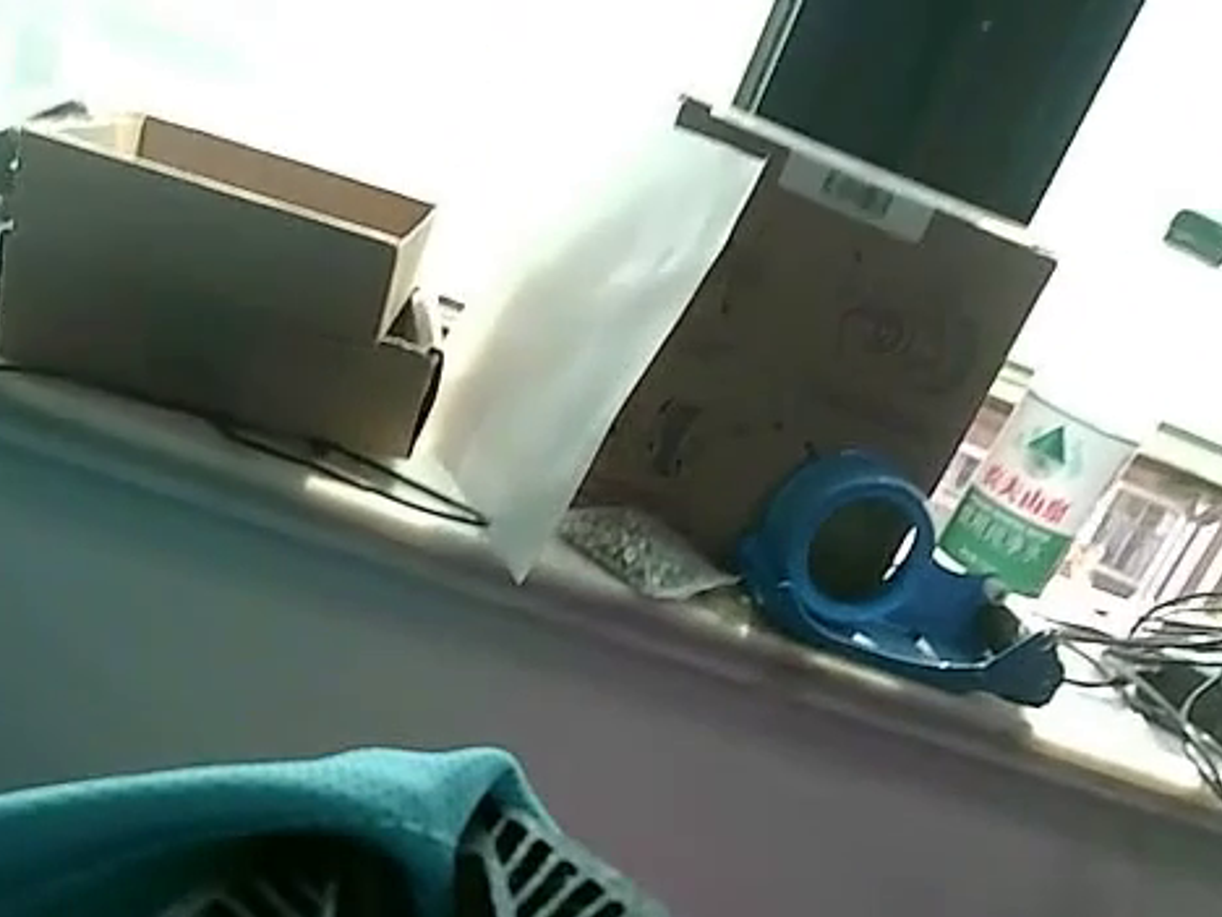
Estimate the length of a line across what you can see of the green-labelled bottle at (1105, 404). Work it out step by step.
Real size ≈ 6.0 cm
Endpoints: (1042, 361), (1148, 433)
Size in the image = √((1148 - 1042)² + (433 - 361)²) = 128 px
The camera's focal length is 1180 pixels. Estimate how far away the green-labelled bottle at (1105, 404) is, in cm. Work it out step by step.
Distance = focal length × real size / size in the image = 1180 × 6.0 / 128 = 55.3 cm
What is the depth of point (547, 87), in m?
0.89
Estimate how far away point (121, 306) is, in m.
0.53
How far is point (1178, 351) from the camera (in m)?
0.56
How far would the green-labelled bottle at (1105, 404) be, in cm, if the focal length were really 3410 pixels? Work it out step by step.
Distance = focal length × real size / size in the image = 3410 × 6.0 / 128 = 159.8 cm
